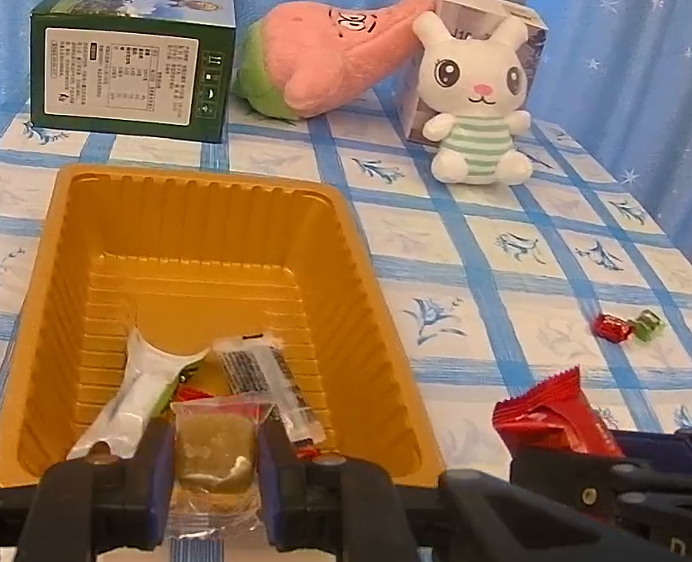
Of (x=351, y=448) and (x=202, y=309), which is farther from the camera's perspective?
(x=202, y=309)

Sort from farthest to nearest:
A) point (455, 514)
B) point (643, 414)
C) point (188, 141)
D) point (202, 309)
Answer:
point (188, 141) > point (643, 414) > point (202, 309) > point (455, 514)

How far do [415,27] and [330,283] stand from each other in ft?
1.194

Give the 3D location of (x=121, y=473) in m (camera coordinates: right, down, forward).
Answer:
(-0.037, 0.033, 0.097)

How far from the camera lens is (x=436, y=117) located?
2.127ft

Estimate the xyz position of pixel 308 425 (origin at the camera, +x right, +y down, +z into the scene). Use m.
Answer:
(-0.020, 0.082, 0.347)

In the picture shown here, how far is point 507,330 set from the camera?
500mm

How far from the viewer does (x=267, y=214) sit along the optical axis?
18.29 inches

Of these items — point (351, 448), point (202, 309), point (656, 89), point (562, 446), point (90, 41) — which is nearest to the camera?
point (562, 446)

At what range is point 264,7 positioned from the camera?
2.838ft

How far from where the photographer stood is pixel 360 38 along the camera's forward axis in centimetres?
67.0

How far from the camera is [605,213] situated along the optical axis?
2.363ft

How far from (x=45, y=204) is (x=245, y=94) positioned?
0.294m

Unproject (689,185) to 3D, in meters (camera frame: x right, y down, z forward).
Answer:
(0.606, -0.160, 0.943)

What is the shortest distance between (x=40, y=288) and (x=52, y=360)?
4.2 cm

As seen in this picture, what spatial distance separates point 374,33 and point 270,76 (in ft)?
0.436

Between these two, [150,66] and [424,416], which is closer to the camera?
[424,416]

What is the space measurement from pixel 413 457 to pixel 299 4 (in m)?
0.556

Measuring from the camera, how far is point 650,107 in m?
0.912

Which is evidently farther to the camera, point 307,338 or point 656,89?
point 656,89

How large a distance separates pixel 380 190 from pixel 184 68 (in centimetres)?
22.9

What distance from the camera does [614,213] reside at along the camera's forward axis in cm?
73.1

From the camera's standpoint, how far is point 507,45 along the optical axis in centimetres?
62.8
